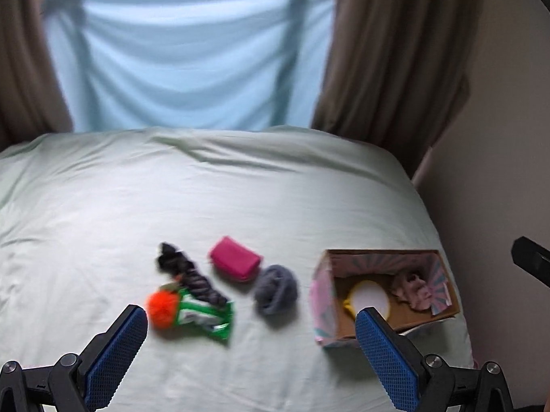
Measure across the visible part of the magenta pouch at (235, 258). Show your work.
True size ~ 7.6 cm
Opposite edges: (225, 276), (243, 245)
Size in the image = sqrt((243 - 225)**2 + (276 - 245)**2) = 36 px
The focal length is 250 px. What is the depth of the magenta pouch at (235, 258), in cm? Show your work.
Depth = focal length * true size / size in the image = 250 * 7.6 / 36 = 52.8 cm
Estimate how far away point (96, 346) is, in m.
0.07
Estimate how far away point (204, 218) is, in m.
0.61
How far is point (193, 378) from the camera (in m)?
0.40
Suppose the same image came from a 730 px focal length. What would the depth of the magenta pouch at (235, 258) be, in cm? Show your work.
Depth = focal length * true size / size in the image = 730 * 7.6 / 36 = 154.1 cm
